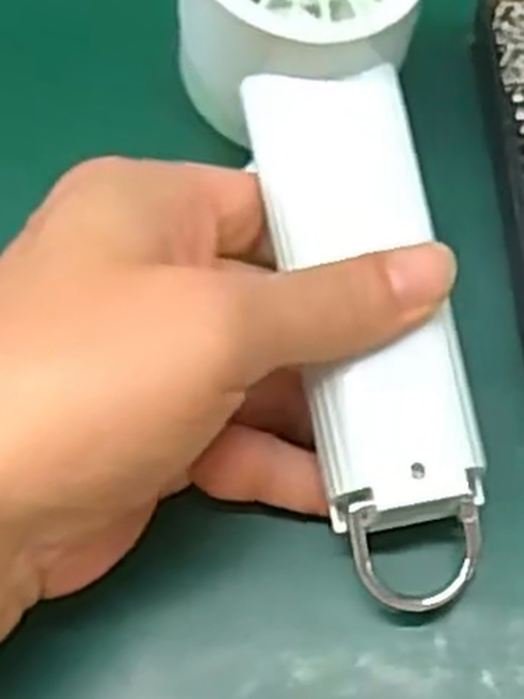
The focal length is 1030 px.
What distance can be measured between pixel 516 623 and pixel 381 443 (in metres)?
0.067

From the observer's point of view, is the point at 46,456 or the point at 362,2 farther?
the point at 362,2

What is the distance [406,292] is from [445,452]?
40 millimetres

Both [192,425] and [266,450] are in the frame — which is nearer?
[192,425]

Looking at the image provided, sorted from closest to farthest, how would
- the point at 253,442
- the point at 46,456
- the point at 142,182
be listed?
the point at 46,456 < the point at 142,182 < the point at 253,442

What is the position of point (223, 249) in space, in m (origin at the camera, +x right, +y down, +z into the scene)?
(-0.009, -0.025, 0.274)

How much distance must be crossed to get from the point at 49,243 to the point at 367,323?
0.071 metres

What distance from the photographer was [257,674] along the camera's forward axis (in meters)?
0.268

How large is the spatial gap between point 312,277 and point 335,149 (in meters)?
0.054

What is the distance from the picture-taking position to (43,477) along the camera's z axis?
211 millimetres

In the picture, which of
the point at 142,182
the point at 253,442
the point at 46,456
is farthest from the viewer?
the point at 253,442

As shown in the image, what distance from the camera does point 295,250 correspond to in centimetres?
26.4

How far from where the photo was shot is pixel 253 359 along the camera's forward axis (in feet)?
0.724

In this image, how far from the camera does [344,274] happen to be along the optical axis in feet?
0.790

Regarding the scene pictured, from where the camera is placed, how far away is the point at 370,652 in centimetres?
26.6

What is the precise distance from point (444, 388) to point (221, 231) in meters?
0.069

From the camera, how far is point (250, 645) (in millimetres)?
272

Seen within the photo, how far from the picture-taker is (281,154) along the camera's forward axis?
273 mm

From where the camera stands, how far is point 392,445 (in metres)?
0.246

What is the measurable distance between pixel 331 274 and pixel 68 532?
82mm

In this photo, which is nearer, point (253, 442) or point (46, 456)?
point (46, 456)

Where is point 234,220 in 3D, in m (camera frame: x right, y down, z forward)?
(-0.006, -0.032, 0.274)

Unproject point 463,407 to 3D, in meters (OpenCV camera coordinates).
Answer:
(0.050, 0.014, 0.254)
